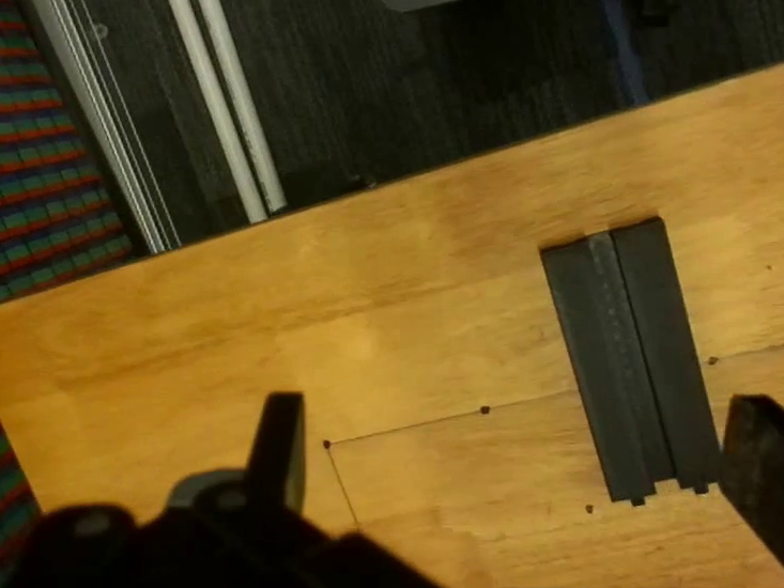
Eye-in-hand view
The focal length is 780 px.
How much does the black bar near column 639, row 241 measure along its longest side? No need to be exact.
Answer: 16 cm
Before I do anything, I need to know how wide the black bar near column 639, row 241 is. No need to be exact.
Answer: 3 cm
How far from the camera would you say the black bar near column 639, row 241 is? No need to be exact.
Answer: 41 cm
